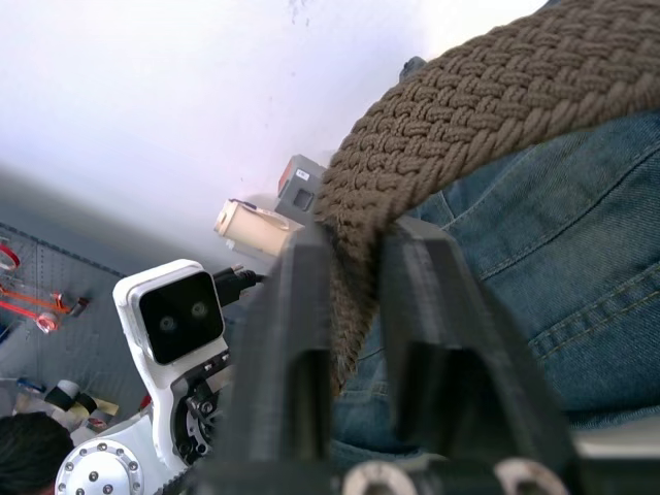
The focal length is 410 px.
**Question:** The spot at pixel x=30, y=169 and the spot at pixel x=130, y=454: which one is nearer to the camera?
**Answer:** the spot at pixel x=130, y=454

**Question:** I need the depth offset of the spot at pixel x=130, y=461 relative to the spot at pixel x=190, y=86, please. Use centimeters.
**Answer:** -52.3 cm

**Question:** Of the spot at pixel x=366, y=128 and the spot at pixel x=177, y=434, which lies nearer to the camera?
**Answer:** the spot at pixel x=366, y=128

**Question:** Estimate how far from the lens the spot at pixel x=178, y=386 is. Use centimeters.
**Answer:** 21.1 cm

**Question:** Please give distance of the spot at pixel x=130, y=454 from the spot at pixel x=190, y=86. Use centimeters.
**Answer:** 68.7 cm

